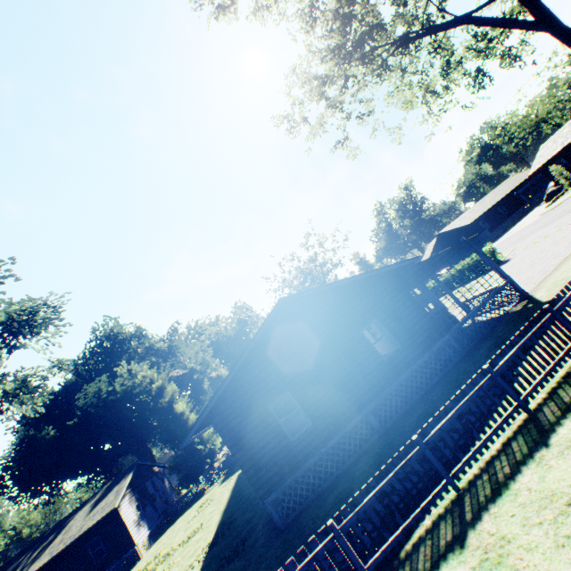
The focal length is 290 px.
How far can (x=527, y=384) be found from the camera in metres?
6.89

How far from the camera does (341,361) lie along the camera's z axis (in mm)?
12141

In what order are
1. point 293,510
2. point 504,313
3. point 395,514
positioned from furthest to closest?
1. point 504,313
2. point 293,510
3. point 395,514

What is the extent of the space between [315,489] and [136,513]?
2392 centimetres

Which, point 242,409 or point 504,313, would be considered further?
point 504,313

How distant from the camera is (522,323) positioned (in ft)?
36.4

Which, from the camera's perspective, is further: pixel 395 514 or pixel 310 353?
pixel 310 353

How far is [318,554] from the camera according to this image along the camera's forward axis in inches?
222

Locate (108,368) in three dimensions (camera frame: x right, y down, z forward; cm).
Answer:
(-2857, 1331, 4606)

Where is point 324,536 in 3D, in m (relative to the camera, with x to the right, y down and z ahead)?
(0.78, 5.07, 5.76)

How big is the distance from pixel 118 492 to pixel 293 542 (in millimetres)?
23842

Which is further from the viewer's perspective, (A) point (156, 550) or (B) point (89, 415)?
(B) point (89, 415)

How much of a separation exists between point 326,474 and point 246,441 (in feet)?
12.1

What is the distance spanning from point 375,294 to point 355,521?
897cm

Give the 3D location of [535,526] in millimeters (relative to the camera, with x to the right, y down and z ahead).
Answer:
(3835, 3698, 4375)

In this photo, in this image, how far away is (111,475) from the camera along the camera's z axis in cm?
3728

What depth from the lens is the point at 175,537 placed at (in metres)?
21.0

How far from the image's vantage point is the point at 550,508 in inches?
176

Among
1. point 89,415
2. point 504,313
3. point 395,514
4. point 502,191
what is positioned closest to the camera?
point 395,514

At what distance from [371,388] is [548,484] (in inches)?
281

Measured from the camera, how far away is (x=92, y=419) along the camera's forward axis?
117 ft

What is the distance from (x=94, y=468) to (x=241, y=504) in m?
28.4

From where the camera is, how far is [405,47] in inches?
691
